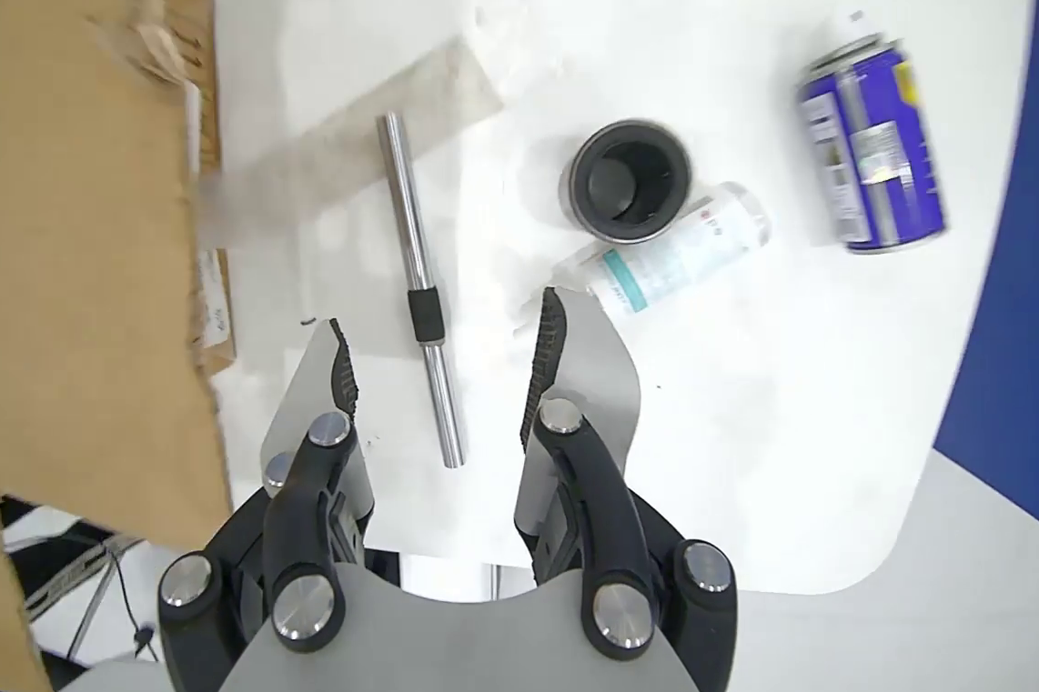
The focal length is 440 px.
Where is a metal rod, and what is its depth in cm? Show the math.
Pixel: (417, 265)
Opposite edges: (391, 114), (453, 468)
Size in the image = √((453 - 391)² + (468 - 114)²) = 359 px
True size ≈ 23.5 cm
Depth = focal length · true size / size in the image = 440 · 23.5 / 359 = 28.8 cm
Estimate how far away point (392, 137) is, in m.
0.263
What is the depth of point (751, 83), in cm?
24.0
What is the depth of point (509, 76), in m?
0.252
